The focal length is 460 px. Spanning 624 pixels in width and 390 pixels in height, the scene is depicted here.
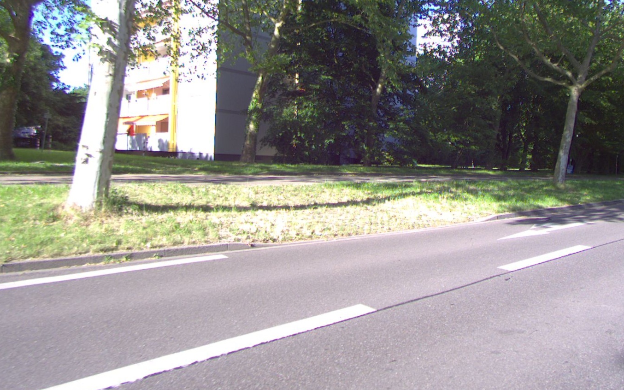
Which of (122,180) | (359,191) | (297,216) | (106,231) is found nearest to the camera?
(106,231)

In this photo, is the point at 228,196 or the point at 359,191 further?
the point at 359,191

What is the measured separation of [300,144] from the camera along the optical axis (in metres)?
25.3

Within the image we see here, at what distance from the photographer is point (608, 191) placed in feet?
64.0

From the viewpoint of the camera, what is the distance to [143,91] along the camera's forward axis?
39.1m

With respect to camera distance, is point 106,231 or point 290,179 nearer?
point 106,231

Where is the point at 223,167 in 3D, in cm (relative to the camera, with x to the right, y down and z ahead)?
(-363, -110, 1892)

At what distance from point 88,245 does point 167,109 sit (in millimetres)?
29223

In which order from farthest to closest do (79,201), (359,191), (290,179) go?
(290,179) → (359,191) → (79,201)

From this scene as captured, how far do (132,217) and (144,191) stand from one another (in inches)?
96.1

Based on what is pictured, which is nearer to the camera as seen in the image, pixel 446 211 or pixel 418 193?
pixel 446 211

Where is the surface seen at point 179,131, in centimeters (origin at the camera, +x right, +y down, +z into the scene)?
(-979, -459, 3412)

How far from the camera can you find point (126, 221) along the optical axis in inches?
311

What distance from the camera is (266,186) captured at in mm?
12767

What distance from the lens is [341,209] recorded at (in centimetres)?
1122

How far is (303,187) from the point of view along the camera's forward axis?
13.4 metres

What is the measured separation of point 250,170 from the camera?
18410 mm

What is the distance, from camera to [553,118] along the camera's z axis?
3504cm

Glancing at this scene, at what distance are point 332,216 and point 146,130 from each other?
33177 millimetres

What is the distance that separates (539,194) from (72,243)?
48.6 feet

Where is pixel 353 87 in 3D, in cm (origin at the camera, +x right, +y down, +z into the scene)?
(280, -700, 3035)

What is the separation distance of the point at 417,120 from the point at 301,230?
75.3 ft

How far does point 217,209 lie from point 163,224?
1.81m
